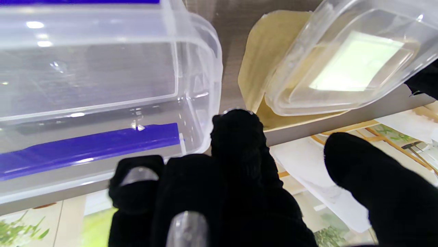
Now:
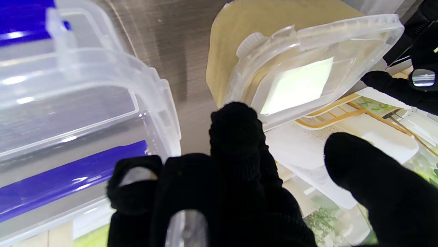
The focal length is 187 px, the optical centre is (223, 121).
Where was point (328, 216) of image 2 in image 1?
[337, 236]
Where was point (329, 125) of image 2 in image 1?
hidden
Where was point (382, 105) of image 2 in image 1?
[402, 135]
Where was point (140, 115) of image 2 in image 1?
[178, 99]
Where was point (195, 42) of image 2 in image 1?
[240, 38]
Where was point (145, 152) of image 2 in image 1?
[177, 133]
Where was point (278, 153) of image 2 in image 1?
[291, 165]
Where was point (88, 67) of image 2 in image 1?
[182, 27]
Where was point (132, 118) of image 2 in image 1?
[170, 101]
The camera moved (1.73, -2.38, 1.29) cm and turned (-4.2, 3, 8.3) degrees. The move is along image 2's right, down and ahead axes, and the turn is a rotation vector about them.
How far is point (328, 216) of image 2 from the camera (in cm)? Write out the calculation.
In image 1: (337, 236)
Lens distortion: small
Corrected for the turn = (337, 236) rotated by (4.2, -3, -8.3) degrees = (333, 199)
Parallax in y = 199 - 216 = -17 px
Pixels from centre = 199 - 121 = 78 px
Depth = (focal length * move down - pixels from centre * move ahead) / parallax = (187 * (-2.38) - 78 * 1.29) / (-17) = (-445.06 - 100.62) / (-17) = -545.68 / (-17) = 32.1 cm
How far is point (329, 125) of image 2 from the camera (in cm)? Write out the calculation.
In image 1: hidden, so can't triangulate
Depth by eye ~ 46.8 cm
